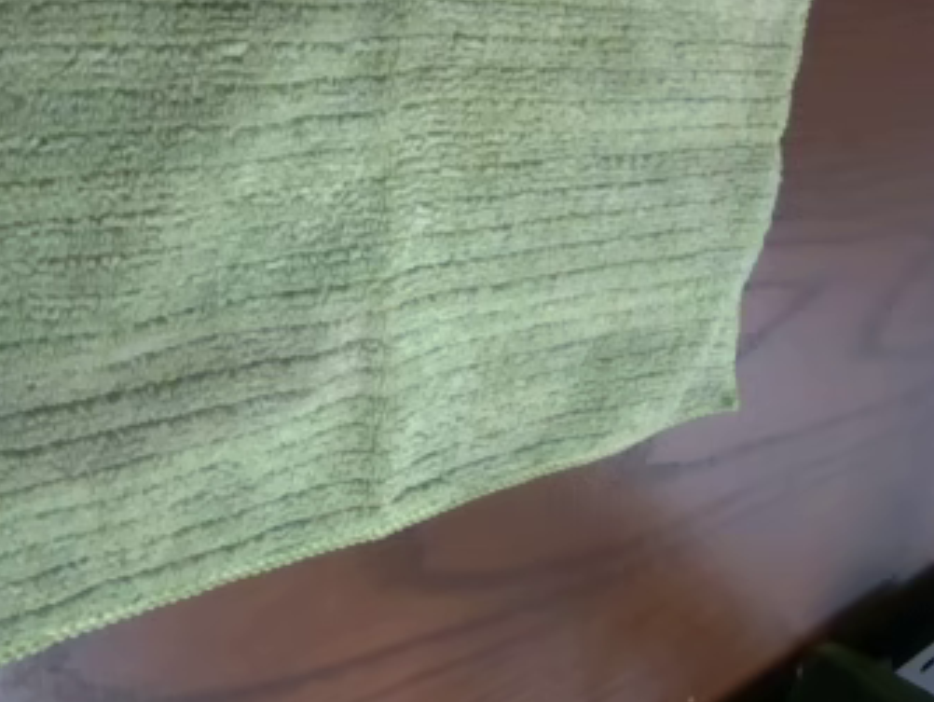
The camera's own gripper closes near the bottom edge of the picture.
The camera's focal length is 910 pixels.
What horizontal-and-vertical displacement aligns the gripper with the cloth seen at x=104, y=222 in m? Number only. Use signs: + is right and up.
(-0.049, +0.020)
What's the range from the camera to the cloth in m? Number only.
0.175
